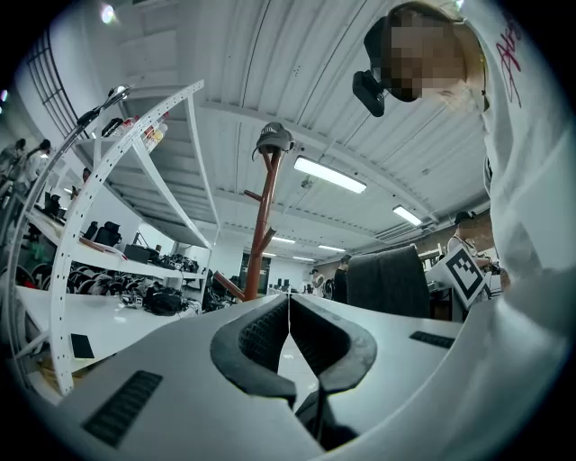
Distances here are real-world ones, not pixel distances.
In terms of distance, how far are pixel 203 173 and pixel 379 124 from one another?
209.2 cm

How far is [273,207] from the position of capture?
10.637 feet

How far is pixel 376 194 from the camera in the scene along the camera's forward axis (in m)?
2.513

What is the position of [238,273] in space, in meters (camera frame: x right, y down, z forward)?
(-1.959, 1.786, 5.163)

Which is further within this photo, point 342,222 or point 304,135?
point 342,222

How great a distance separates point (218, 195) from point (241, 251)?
305.4 centimetres

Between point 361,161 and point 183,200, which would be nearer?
point 183,200

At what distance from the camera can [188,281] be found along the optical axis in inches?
168.74

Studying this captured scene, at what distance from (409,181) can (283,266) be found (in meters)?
4.598

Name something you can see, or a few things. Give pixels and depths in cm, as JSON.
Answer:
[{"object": "rack", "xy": [259, 243], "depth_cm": 34.0}, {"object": "cap", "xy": [273, 137], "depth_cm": 40.8}]

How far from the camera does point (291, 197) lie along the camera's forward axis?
9.060 ft

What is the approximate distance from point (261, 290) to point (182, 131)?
5.332 metres

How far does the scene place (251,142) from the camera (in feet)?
5.914

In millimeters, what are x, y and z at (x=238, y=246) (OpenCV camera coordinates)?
(-2014, 716, 5423)

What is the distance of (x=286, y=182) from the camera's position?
8.392 feet

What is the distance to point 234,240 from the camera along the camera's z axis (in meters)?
5.430

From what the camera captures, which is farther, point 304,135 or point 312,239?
point 312,239

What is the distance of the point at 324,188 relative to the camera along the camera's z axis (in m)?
2.593
